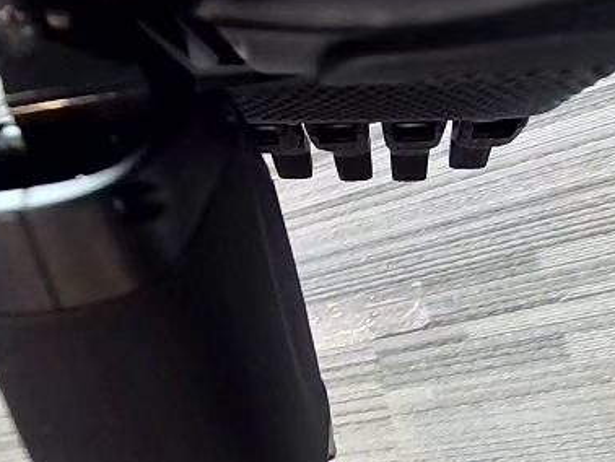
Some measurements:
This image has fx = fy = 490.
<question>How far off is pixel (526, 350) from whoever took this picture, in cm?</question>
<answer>Maybe 51.6 cm.</answer>
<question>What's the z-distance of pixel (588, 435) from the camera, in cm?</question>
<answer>Maybe 48.1 cm.</answer>
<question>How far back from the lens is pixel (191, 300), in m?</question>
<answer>It's 0.050 m away.</answer>
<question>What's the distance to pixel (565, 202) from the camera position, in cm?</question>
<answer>The depth is 52.5 cm.</answer>
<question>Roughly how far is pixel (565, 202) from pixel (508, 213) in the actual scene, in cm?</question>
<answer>Around 6.2 cm, point to point.</answer>
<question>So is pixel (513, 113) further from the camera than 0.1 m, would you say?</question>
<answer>no</answer>
